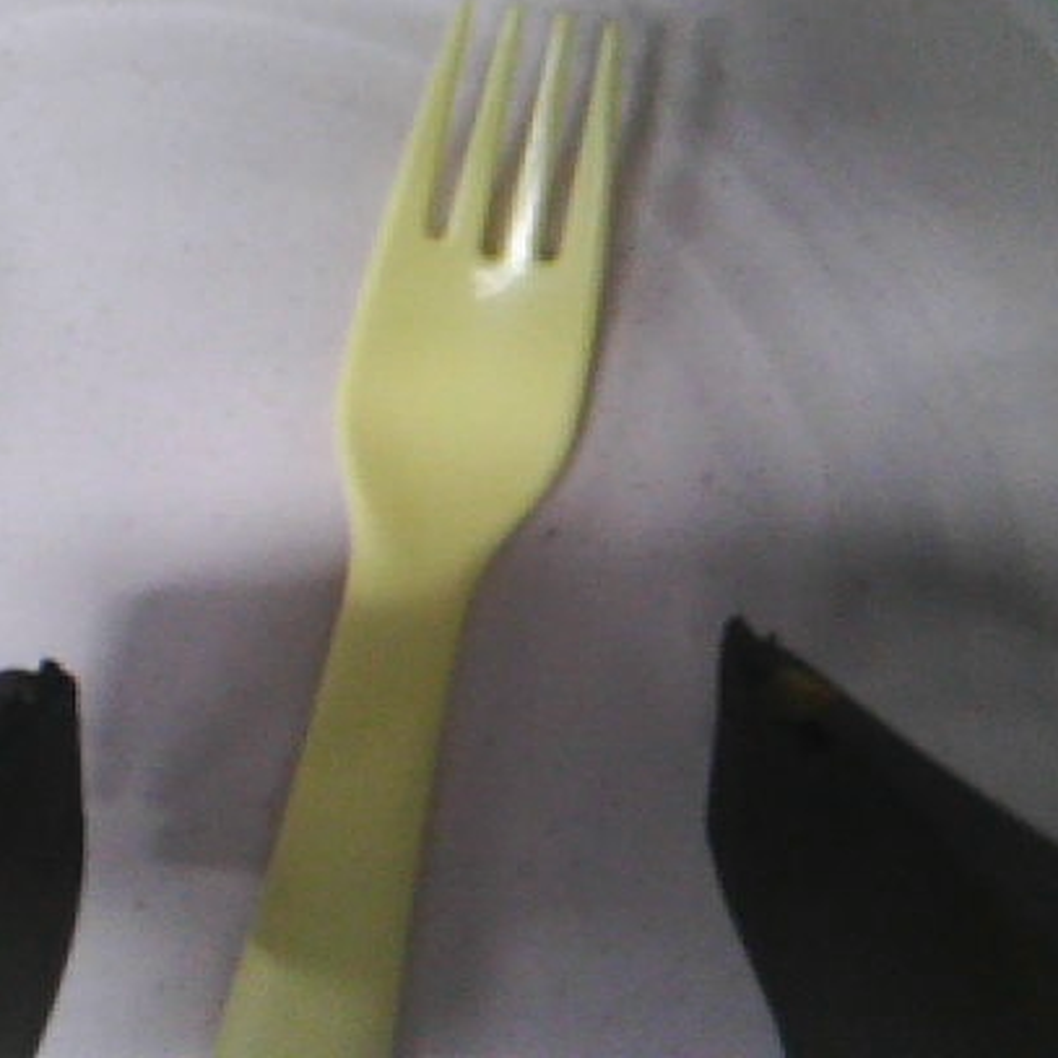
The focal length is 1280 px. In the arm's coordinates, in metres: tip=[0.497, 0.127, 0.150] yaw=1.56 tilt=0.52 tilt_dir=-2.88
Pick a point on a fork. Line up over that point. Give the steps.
Fork: at (461, 406)
Spot straight below the gripper: (418, 736)
Gap right in the picture ≈ 0.006 m
Gap up in the picture ≈ 0.034 m
Picture right, in the arm's axes = (cos(yaw), sin(yaw)) = (cos(1.56), sin(1.56)) = (0.011, 1.000)
Picture up, in the arm's axes = (-sin(yaw), cos(yaw)) = (-1.000, 0.011)
Move = gap right × picture right + gap up × picture up = 0.006 × (0.011, 1.000) + 0.034 × (-1.000, 0.011) = (-0.034, 0.006) m
New position = tip + move = (0.497, 0.127) + (-0.034, 0.006) = (0.463, 0.133) m
Length of the move = √((-0.034)² + 0.006²) = 0.035 m
Lined up before moving (within 0.02 m)? 0.035 ≥ 0.02, so no
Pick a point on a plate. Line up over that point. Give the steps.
Plate: at (900, 406)
Spot straight below the gripper: (418, 736)
Gap right in the picture ≈ 0.051 m
Gap up in the picture ≈ 0.033 m
Picture right, in the arm's axes = (cos(yaw), sin(yaw)) = (cos(1.56), sin(1.56)) = (0.011, 1.000)
Picture up, in the arm's axes = (-sin(yaw), cos(yaw)) = (-1.000, 0.011)
Move = gap right × picture right + gap up × picture up = 0.051 × (0.011, 1.000) + 0.033 × (-1.000, 0.011) = (-0.032, 0.051) m
New position = tip + move = (0.497, 0.127) + (-0.032, 0.051) = (0.465, 0.178) m
Length of the move = √((-0.032)² + 0.051²) = 0.060 m
Lined up before moving (within 0.02 m)? 0.060 ≥ 0.02, so no
